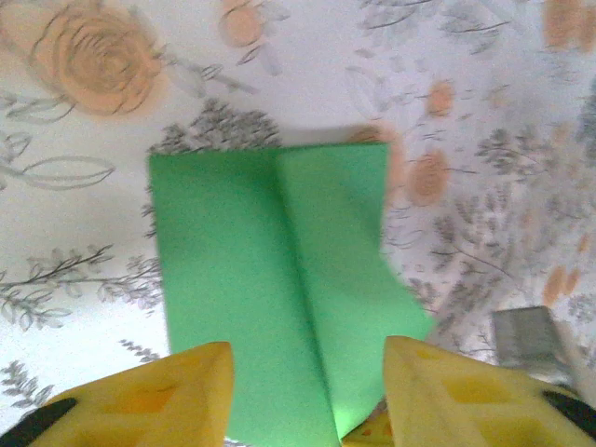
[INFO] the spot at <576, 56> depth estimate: 24cm
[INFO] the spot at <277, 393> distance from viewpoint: 16cm
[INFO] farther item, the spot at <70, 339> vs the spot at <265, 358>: the spot at <265, 358>
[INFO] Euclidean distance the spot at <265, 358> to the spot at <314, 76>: 11cm
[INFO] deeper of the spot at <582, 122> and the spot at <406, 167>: the spot at <582, 122>
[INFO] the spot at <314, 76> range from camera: 13cm
